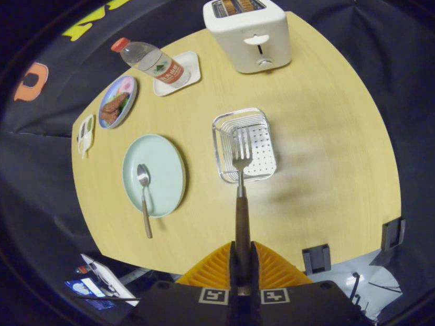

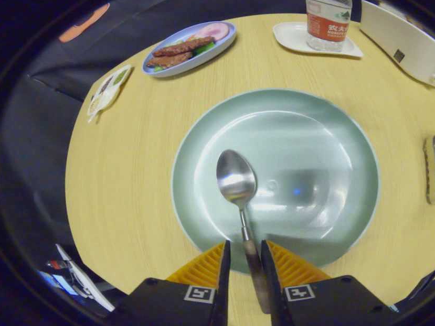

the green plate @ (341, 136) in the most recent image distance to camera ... 0.130 m
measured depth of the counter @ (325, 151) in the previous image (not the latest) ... 0.245 m
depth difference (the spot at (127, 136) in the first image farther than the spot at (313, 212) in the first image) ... 0.186 m
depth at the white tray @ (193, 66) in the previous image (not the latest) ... 0.352 m
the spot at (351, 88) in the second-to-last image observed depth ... 0.221 m
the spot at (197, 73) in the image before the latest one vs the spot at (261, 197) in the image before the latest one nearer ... the spot at (261, 197) in the image before the latest one
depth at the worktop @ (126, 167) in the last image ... 0.243 m
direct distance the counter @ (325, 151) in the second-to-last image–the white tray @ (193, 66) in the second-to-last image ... 0.373 m
